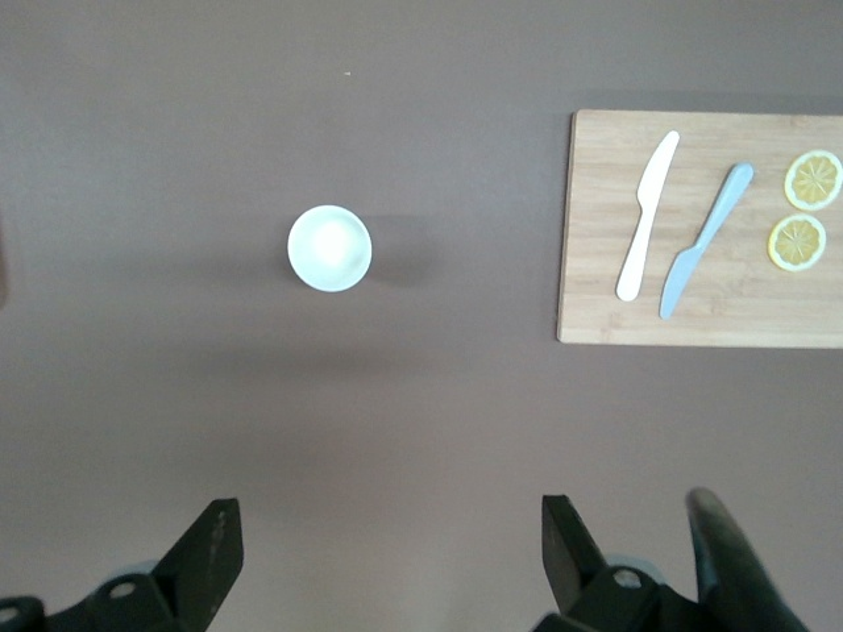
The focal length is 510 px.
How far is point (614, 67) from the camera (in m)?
0.504
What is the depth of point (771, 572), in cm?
62.3
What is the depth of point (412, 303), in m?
0.552
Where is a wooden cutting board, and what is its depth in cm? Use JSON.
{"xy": [739, 302], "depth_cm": 53.8}
